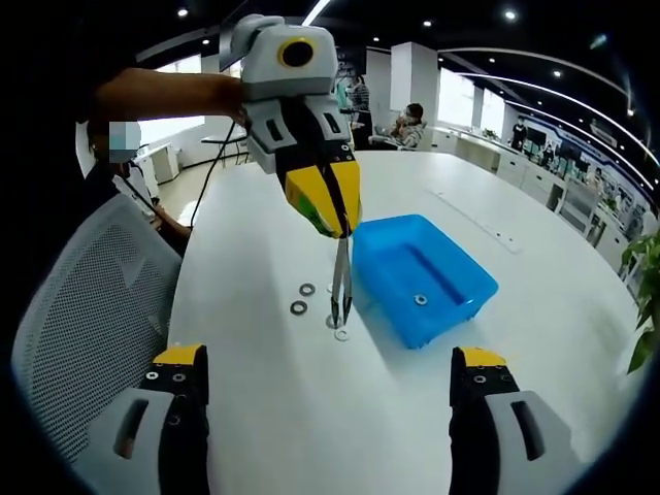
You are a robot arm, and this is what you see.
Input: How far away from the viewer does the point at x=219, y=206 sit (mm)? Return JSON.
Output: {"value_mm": 450}
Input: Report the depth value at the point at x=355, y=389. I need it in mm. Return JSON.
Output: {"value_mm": 166}
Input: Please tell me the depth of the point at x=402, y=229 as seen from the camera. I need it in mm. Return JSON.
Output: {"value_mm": 311}
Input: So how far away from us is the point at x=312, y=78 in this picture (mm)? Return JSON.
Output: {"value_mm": 134}
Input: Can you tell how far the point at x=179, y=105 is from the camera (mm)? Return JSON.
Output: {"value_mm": 162}
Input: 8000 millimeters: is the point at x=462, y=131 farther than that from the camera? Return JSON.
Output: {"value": false}
